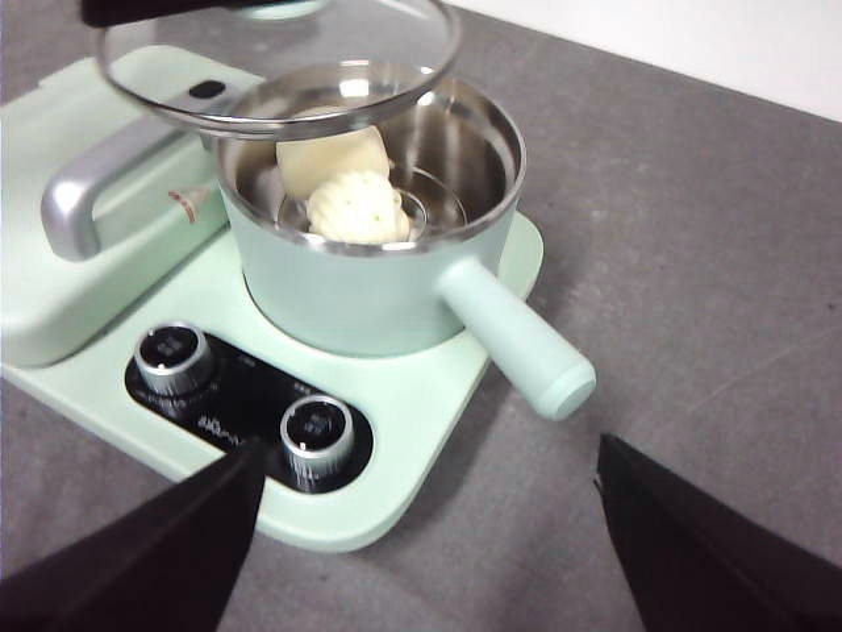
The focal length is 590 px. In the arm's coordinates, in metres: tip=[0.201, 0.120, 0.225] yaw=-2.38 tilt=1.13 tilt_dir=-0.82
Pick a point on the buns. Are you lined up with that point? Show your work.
Buns: at (345, 184)
Spot straight below the gripper: below the picture
Offset right in the picture ≈ -0.045 m
Offset up in the picture ≈ 0.198 m
Picture right, in the arm's axes = (cos(yaw), sin(yaw)) = (cos(-2.38), sin(-2.38)) = (-0.724, -0.690)
Picture up, in the arm's axes = (-sin(yaw), cos(yaw)) = (0.690, -0.724)
Move = offset right × picture right + offset up × picture up = -0.045 × (-0.724, -0.690) + 0.198 × (0.690, -0.724) = (0.169, -0.112) m
New position = tip + move = (0.201, 0.120) + (0.169, -0.112) = (0.370, 0.008) m
Distance to move = √(0.169² + (-0.112)²) = 0.203 m
Lined up (within 0.02 m)? 0.203 ≥ 0.02, so no
